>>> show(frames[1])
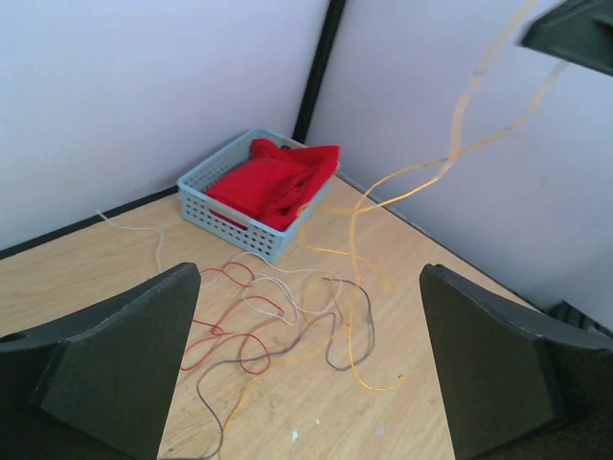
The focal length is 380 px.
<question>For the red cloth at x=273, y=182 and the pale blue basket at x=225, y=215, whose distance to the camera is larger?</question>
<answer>red cloth</answer>
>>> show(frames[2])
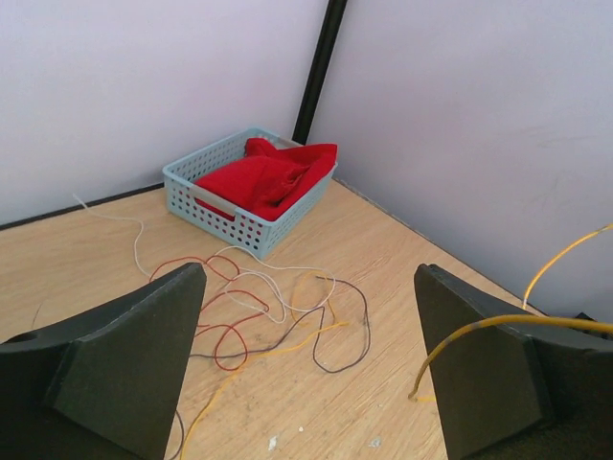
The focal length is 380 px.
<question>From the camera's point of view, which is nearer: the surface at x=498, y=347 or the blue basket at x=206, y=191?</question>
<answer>surface at x=498, y=347</answer>
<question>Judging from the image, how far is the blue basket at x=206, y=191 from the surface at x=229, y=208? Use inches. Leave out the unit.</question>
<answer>1.8</answer>
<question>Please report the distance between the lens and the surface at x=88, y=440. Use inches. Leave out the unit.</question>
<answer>3.0</answer>
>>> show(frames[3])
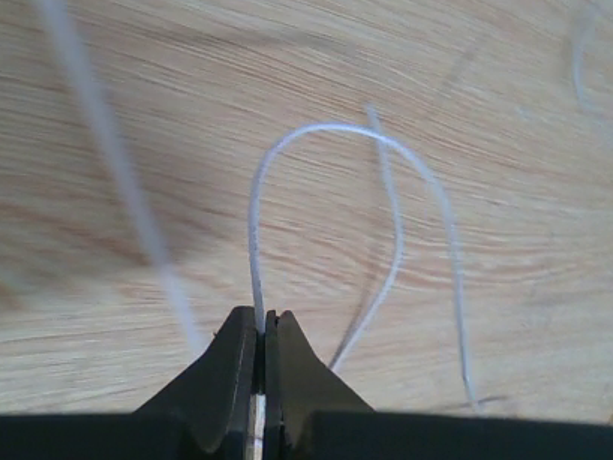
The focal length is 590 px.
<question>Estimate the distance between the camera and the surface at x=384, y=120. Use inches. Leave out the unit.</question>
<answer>7.7</answer>
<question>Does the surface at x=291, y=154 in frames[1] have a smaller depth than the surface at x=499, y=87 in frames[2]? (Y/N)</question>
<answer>N.</answer>
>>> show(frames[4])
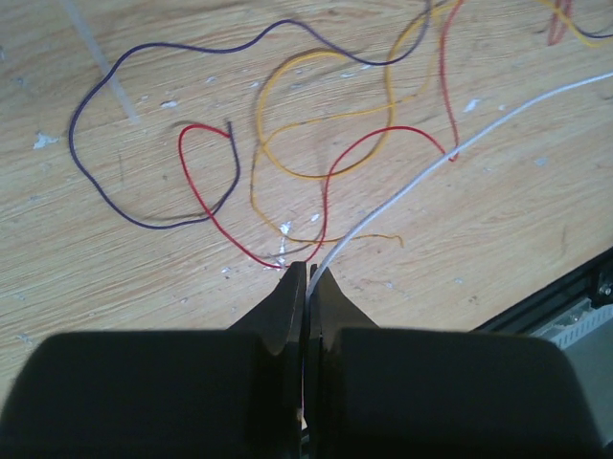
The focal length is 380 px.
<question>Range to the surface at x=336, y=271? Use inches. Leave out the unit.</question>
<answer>12.1</answer>
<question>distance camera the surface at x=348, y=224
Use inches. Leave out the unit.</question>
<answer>11.7</answer>
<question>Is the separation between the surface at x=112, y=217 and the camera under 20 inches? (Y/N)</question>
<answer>Y.</answer>
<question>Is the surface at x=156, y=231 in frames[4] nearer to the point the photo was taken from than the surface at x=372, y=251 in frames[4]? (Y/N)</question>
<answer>Y.</answer>
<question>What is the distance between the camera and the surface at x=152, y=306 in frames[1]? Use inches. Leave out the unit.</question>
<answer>4.2</answer>
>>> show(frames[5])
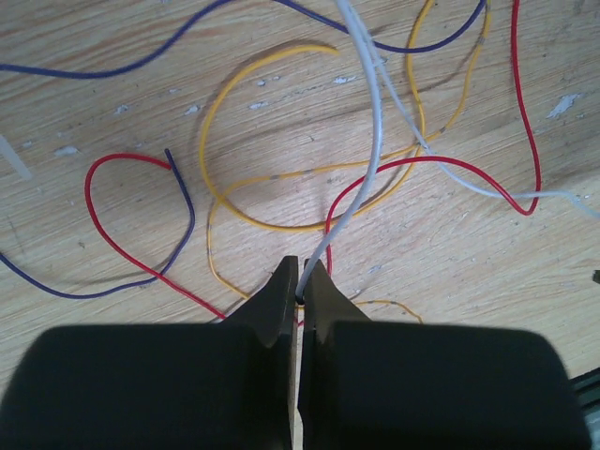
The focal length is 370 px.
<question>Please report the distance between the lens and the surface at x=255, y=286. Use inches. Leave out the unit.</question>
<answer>7.7</answer>
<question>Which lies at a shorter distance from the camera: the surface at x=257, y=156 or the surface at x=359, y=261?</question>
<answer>surface at x=257, y=156</answer>
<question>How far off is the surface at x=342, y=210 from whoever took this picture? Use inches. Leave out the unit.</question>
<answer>7.3</answer>
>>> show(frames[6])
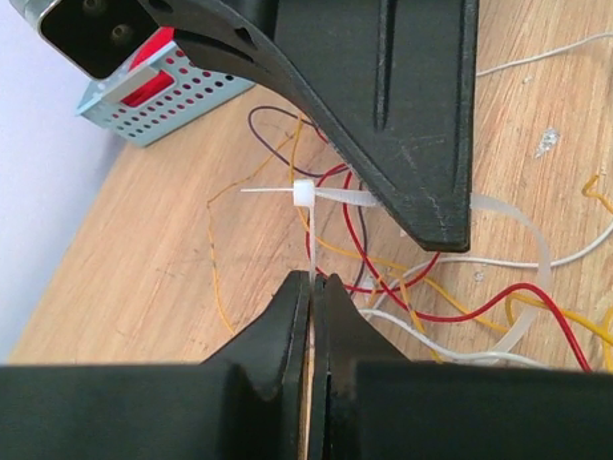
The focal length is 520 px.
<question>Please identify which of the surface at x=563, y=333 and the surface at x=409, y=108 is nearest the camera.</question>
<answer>surface at x=409, y=108</answer>
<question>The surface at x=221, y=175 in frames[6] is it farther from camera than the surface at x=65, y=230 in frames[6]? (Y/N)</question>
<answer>N.</answer>
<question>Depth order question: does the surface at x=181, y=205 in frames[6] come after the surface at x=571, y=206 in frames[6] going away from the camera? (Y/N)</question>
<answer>Y.</answer>
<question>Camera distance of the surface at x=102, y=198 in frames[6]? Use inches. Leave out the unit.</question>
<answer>24.3</answer>
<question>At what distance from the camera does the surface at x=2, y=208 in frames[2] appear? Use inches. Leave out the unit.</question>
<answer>21.1</answer>
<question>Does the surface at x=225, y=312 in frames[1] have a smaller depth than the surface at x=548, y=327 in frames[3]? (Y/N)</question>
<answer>N.</answer>
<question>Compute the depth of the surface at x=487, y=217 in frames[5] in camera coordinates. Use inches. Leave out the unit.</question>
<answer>8.2</answer>
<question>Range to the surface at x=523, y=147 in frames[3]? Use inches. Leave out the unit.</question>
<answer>10.0</answer>
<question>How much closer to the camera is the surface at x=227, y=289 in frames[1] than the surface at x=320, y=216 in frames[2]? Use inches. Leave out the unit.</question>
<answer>6.3</answer>
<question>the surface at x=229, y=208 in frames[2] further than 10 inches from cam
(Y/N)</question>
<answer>Y.</answer>
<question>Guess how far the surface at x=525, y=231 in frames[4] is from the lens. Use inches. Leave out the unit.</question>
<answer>15.4</answer>
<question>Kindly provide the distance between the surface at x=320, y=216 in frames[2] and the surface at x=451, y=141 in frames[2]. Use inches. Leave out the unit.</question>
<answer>12.1</answer>
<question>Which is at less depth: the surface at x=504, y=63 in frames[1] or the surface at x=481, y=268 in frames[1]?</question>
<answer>surface at x=504, y=63 in frames[1]</answer>
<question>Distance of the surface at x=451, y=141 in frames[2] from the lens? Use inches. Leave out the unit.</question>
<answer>29.8</answer>
